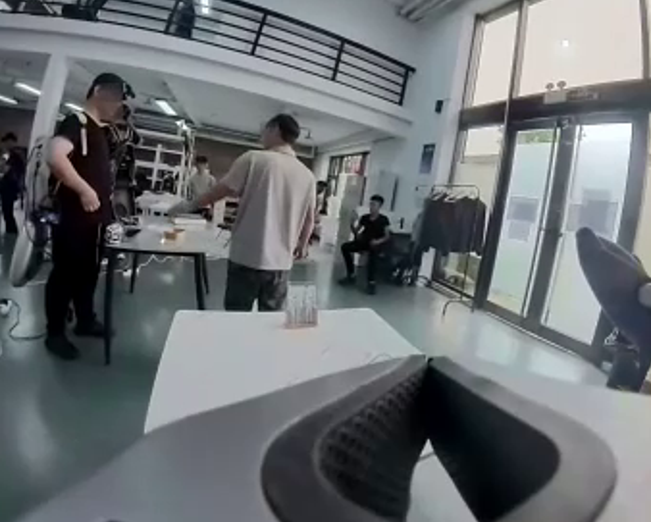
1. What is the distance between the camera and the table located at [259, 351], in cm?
82.4 centimetres from the camera.
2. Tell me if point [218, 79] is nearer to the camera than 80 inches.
No.
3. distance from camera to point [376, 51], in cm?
It's about 412.3 centimetres away.
